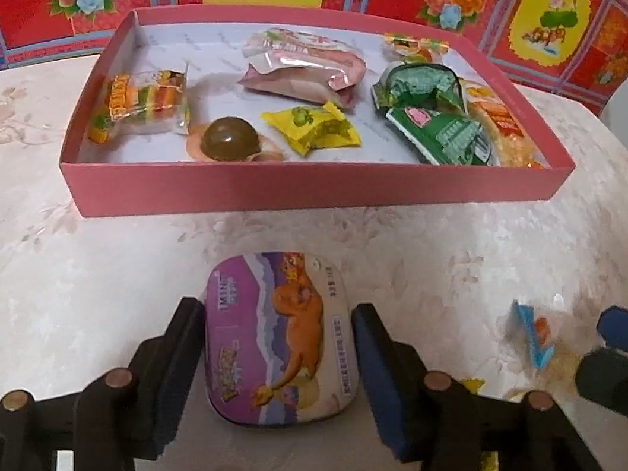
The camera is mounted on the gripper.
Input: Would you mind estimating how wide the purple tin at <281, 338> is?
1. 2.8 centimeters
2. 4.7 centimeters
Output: 2.
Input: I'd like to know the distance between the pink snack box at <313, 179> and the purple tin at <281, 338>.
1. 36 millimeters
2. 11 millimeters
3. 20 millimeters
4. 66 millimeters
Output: 4.
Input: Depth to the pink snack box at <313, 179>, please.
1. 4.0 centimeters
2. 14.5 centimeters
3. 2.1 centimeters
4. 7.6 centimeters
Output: 2.
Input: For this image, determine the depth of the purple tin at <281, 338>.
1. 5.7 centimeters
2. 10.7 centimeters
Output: 2.
